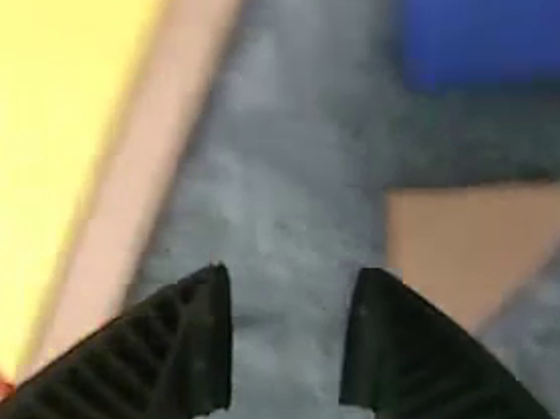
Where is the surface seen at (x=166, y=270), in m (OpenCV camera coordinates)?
(-0.020, 0.011, 0.158)

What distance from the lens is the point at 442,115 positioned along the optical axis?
0.493 feet

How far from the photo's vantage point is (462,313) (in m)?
0.16

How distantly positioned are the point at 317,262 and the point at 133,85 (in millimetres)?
44

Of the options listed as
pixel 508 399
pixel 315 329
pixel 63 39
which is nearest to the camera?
pixel 508 399

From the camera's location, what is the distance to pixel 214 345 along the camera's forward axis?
0.389ft

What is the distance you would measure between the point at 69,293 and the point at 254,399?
0.125 ft

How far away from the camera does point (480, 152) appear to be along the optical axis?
152 mm

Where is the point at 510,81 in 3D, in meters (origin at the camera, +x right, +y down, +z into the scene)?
(0.036, -0.020, 0.141)

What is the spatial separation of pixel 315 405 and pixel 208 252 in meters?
0.03

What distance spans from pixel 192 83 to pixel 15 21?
0.03 metres

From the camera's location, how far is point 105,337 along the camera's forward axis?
0.11m

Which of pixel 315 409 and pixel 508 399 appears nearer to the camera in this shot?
pixel 508 399

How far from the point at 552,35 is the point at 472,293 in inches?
1.78

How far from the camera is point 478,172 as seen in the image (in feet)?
0.50

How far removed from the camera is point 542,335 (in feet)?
0.53

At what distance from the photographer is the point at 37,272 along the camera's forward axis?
14.7 cm

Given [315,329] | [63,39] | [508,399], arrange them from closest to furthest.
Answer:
[508,399], [63,39], [315,329]

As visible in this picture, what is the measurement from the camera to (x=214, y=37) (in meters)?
0.14

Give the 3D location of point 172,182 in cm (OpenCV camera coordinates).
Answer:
(-1.8, -0.5, 15.4)

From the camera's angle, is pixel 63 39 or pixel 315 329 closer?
pixel 63 39

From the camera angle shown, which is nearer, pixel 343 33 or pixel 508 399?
pixel 508 399

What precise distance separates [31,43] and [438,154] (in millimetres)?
68
